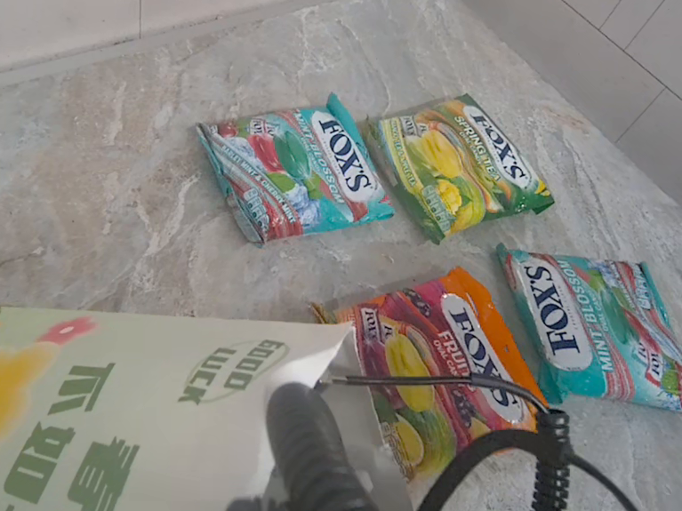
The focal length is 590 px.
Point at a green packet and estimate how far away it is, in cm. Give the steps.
Pixel: (460, 172)
Edges: (440, 101), (477, 223)
Size in pixels = √((477 − 440)² + (223 − 101)²) = 127 px
Real size ≈ 12.6 cm
Depth = focal length × real size ÷ size in pixels = 590 × 12.6 ÷ 127 = 58.5 cm
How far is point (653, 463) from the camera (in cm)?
45.2
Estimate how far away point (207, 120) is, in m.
0.569
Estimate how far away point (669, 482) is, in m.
0.444
